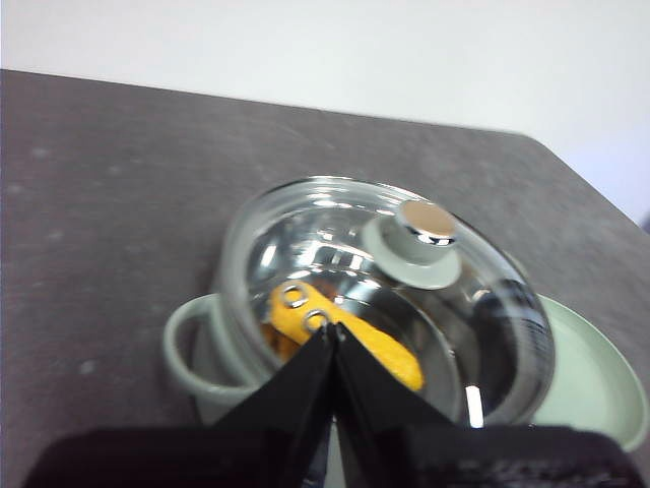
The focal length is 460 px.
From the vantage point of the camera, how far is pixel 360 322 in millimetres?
339

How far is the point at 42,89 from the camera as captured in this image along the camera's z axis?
0.617 metres

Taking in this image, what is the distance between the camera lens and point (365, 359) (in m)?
0.104

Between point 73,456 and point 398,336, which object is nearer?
point 73,456

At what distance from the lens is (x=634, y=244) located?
0.812 metres

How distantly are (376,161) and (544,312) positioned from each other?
1.494 ft

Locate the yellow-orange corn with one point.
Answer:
[380, 351]

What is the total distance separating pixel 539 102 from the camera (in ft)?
3.345

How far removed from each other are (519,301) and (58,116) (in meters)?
0.577

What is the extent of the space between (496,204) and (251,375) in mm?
616

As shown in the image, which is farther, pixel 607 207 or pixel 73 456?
pixel 607 207

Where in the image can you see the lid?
(386, 294)

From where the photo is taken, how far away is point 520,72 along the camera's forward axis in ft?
3.104

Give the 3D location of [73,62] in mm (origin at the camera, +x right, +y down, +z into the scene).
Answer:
(-368, -259, 658)

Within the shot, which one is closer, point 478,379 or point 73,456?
point 73,456

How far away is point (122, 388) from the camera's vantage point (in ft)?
1.156

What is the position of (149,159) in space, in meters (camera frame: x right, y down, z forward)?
(-0.228, -0.107, 0.577)

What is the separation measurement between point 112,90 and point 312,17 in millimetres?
322

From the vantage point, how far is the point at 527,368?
1.034 ft
